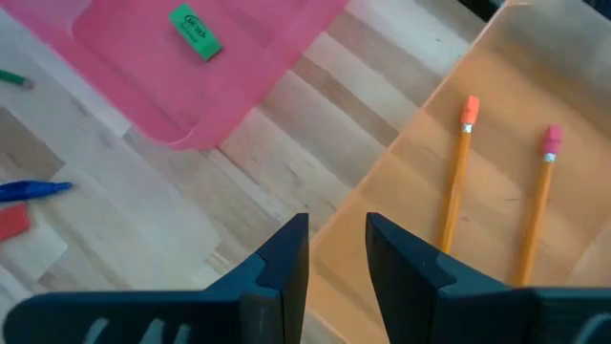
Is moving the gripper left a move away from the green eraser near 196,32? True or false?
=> false
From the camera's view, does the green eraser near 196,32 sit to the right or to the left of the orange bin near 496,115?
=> left
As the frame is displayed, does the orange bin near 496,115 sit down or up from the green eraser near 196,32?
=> down
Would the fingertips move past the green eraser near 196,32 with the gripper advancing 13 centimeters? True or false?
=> false
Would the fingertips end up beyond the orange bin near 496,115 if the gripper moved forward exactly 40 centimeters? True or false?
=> true
